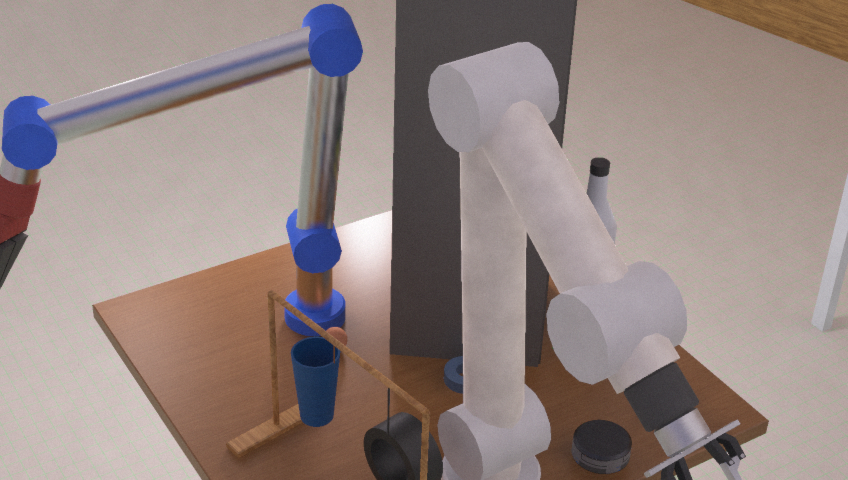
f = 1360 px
### Depth of the can at (601, 446) from the viewer, in meters? Answer in a sentence.
The camera is separated from the can at (601, 446) by 1.96 meters.

### Now find how far the surface at (407, 56) is from the cup at (315, 379). In meters, please. Answer in a sentence.
The distance of the cup at (315, 379) from the surface at (407, 56) is about 0.46 meters.

### The cup at (315, 379) is it farther from camera than the surface at (605, 397)? (Y/N)
N

### I want the one farther from the camera, the surface at (344, 309) or the surface at (784, 370). Answer in a sentence.
Of the two, the surface at (344, 309) and the surface at (784, 370), the farther is the surface at (784, 370).

### Report the depth value at the surface at (473, 296). In meters, please. Answer in a sentence.
The depth at the surface at (473, 296) is 1.73 meters.

